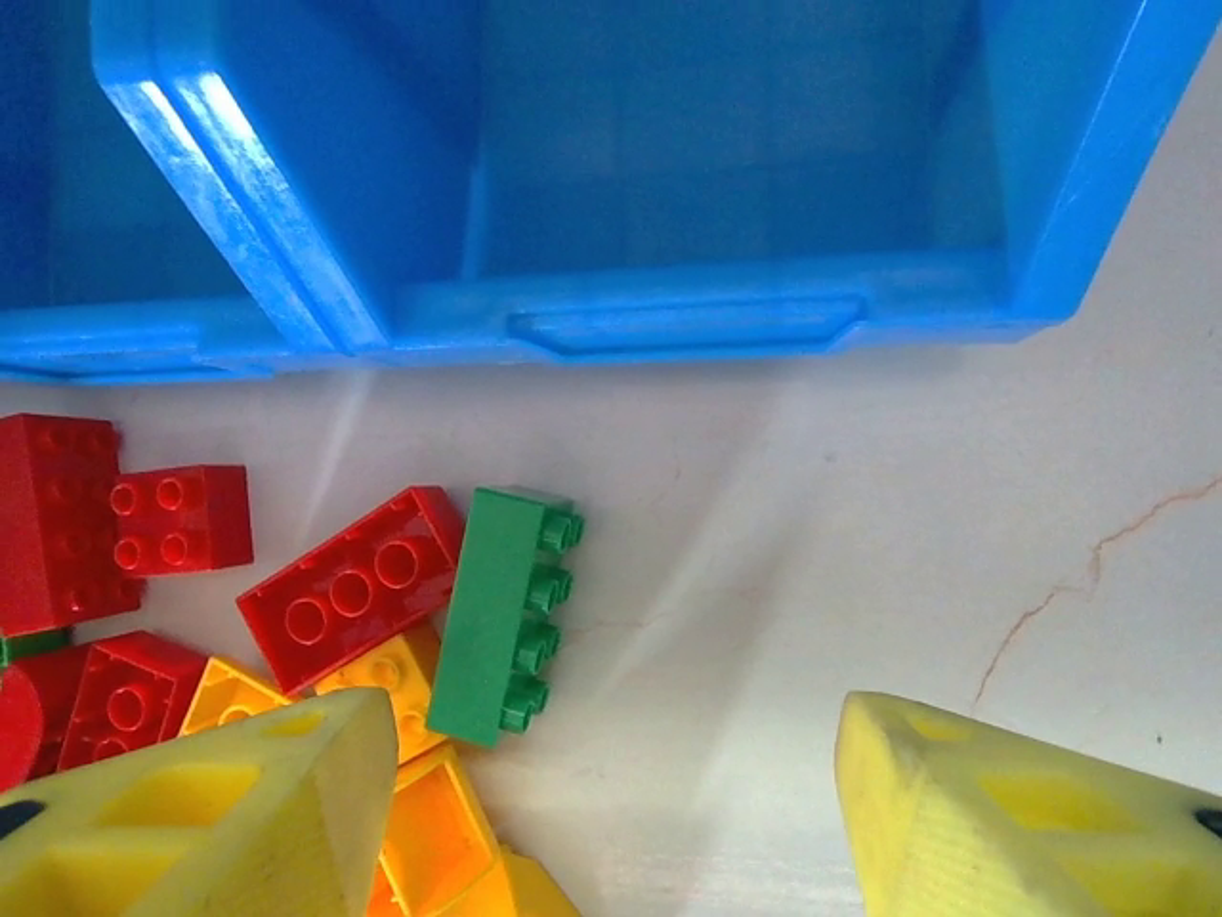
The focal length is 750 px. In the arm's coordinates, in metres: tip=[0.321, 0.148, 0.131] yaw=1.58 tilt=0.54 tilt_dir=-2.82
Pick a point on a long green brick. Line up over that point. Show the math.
Long green brick: pixel (506, 610)
Spot straight below the gripper: (692, 597)
Offset right in the picture ≈ -0.043 m
Offset up in the picture ≈ 0.000 m
Picture right, in the arm's axes = (cos(yaw), sin(yaw)) = (cos(1.58), sin(1.58)) = (-0.009, 1.000)
Picture up, in the arm's axes = (-sin(yaw), cos(yaw)) = (-1.000, -0.009)
Move = offset right × picture right + offset up × picture up = -0.043 × (-0.009, 1.000) + 0.000 × (-1.000, -0.009) = (0.000, -0.043) m
Goal = tip + move = (0.321, 0.148) + (0.000, -0.043) = (0.321, 0.105) m
Distance to move = √(0.000² + (-0.043)²) = 0.043 m
Lined up already (within 0.02 m)? 0.043 ≥ 0.02, so no
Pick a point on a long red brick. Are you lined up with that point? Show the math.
Long red brick: pixel (354, 585)
Spot straight below the gripper: (692, 597)
Offset right in the picture ≈ -0.091 m
Offset up in the picture ≈ 0.004 m
Picture right, in the arm's axes = (cos(yaw), sin(yaw)) = (cos(1.58), sin(1.58)) = (-0.009, 1.000)
Picture up, in the arm's axes = (-sin(yaw), cos(yaw)) = (-1.000, -0.009)
Move = offset right × picture right + offset up × picture up = -0.091 × (-0.009, 1.000) + 0.004 × (-1.000, -0.009) = (-0.003, -0.091) m
Goal = tip + move = (0.321, 0.148) + (-0.003, -0.091) = (0.318, 0.057) m
Distance to move = √((-0.003)² + (-0.091)²) = 0.091 m
Lined up (within 0.02 m)? 0.091 ≥ 0.02, so no
